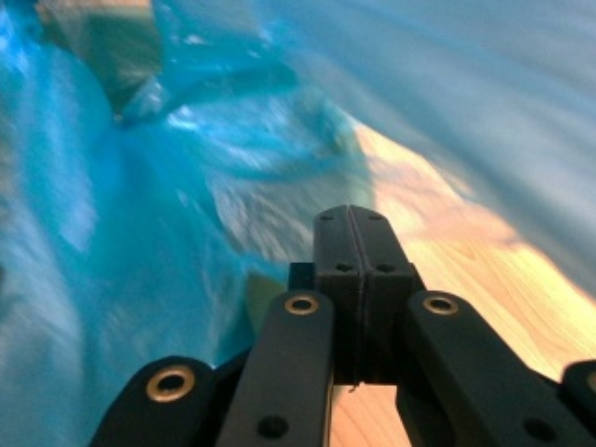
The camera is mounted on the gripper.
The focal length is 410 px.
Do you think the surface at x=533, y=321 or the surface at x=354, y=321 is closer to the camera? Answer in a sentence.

The surface at x=354, y=321 is closer.

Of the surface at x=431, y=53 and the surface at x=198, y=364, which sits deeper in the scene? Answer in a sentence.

It's the surface at x=431, y=53.

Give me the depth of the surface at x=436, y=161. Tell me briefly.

38.0cm or so.

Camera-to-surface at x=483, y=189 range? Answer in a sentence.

It's roughly 36.5cm from the lens.

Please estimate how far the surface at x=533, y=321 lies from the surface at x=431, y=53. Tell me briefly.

About 30.5cm, straight-line.

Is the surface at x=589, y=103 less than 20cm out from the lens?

No

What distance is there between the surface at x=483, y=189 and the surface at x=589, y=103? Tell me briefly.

roughly 17.1cm

